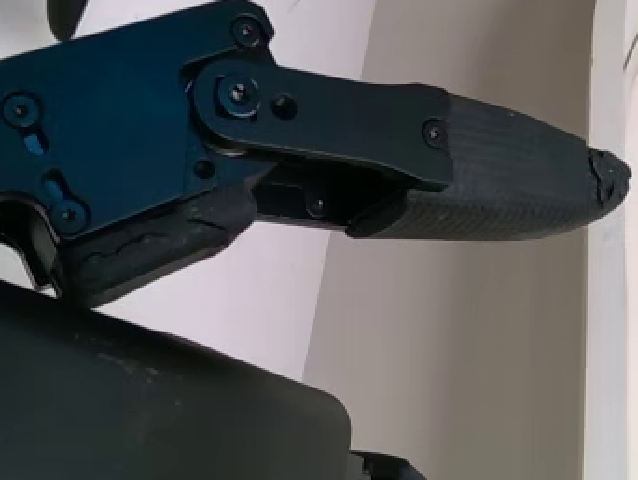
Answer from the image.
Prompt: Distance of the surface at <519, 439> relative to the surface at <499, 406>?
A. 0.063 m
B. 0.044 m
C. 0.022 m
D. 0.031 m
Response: B.

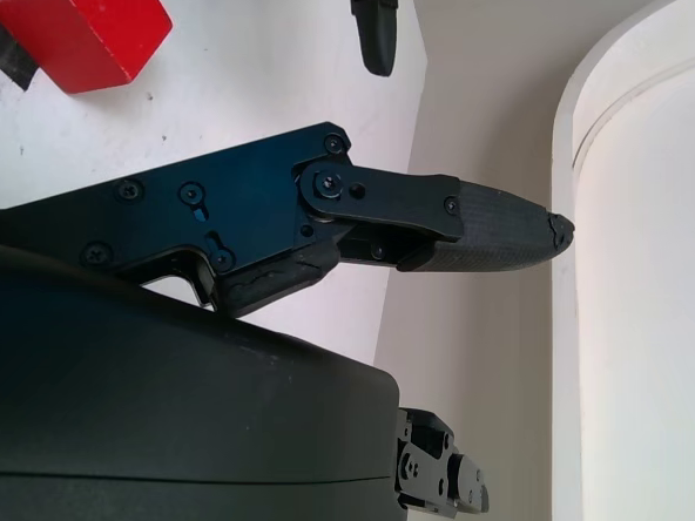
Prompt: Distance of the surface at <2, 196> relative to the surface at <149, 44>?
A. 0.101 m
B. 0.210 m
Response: A.

